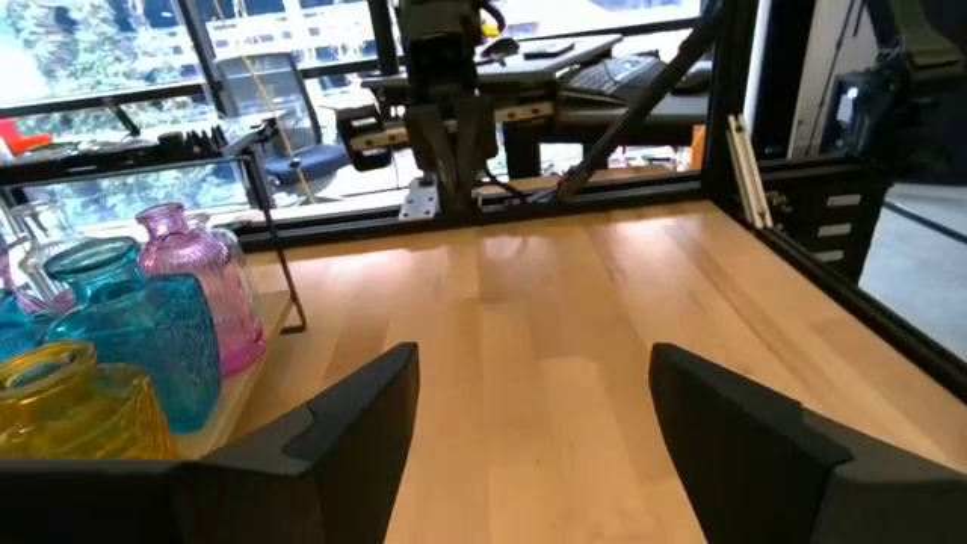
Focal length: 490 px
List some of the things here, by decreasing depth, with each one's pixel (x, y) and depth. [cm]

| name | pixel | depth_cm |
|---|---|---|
| black office chair | [319, 162] | 258.8 |
| black metal rack | [244, 147] | 189.4 |
| black keyboard | [621, 80] | 99.9 |
| orange object | [698, 136] | 85.8 |
| clear glass vase | [46, 225] | 40.6 |
| clear glass vase | [197, 219] | 37.4 |
| pink glass vase | [173, 247] | 33.9 |
| teal glass vase | [162, 325] | 28.3 |
| yellow glass vase | [56, 402] | 22.7 |

